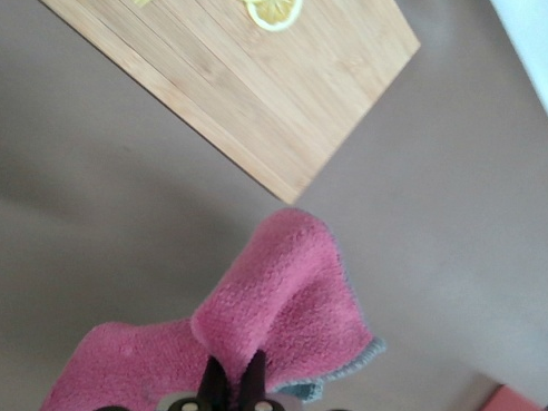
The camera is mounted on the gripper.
what is distance of point (300, 285) to the camera -> approximately 15.6 cm
Judging by depth only, is point (423, 119) nearer to the viewer than point (544, 235)? -> yes
Tell me which of point (489, 149) and point (117, 170) is more distant from the lens. -> point (489, 149)
Looking at this photo, what's the depth of point (454, 160)? -> approximately 62.2 cm
How far into the scene is point (388, 134), counting from the camera? -> approximately 54.8 cm
Any idea how far point (300, 285) is from point (544, 235)? -> approximately 81.3 cm
